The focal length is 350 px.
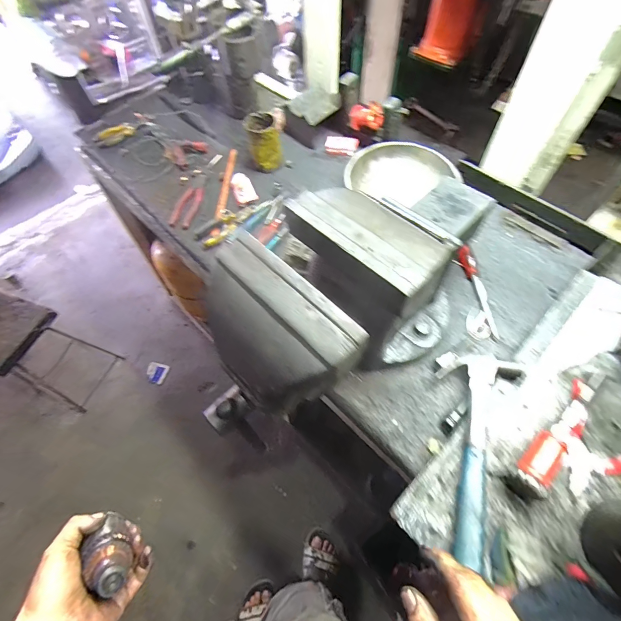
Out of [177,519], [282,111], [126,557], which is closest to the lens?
[126,557]

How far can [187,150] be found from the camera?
947 millimetres

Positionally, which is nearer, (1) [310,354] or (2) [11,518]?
(1) [310,354]

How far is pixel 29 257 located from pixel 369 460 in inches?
79.68

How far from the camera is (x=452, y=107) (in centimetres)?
170.5

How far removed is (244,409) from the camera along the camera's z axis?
471 millimetres

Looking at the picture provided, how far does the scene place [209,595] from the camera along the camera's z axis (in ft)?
3.752

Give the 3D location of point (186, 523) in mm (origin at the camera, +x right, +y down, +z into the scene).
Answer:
(-439, 754, 1223)

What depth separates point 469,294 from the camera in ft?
2.215

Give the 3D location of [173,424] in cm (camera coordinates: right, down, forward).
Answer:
(-55.2, 46.0, 139.3)

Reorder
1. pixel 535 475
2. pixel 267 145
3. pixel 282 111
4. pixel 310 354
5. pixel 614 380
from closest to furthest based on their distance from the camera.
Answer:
pixel 310 354, pixel 535 475, pixel 614 380, pixel 267 145, pixel 282 111

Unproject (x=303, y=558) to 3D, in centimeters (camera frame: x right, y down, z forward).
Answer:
(-2.1, 79.3, 110.4)

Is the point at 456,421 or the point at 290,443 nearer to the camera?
the point at 456,421

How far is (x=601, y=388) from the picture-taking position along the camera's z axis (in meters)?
0.516

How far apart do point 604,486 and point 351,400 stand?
361mm

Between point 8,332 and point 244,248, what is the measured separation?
1205mm

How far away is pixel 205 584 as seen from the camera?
45.55 inches

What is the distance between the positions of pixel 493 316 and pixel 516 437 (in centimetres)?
22.5

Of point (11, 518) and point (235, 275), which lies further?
point (11, 518)

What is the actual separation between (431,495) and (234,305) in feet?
1.249

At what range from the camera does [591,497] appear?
1.532ft

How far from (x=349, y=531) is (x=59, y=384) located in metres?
1.294

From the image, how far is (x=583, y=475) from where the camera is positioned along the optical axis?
1.577 ft
